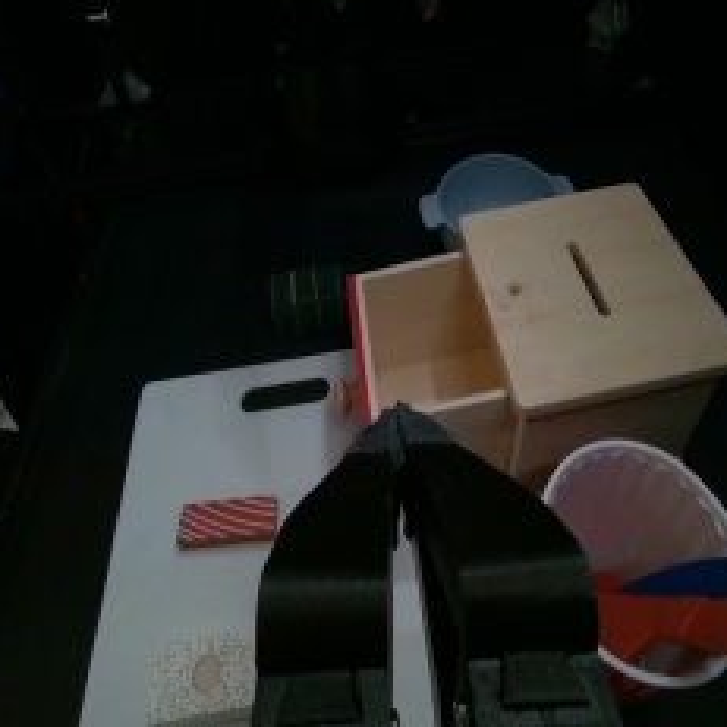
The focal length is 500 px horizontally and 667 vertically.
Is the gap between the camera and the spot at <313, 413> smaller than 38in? yes
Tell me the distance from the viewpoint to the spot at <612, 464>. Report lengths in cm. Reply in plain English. The range from the camera to the spot at <612, 464> is 27.3cm.
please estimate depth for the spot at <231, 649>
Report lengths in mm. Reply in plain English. Looking through the camera, the spot at <231, 649> is about 317mm away.
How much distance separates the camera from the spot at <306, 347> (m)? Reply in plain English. The range from the camera to the spot at <306, 347> is 0.485m.
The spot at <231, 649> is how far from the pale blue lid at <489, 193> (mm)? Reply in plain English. The distance separating the pale blue lid at <489, 193> and the spot at <231, 649> is roughly 416mm.
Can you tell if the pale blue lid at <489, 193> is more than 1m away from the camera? no
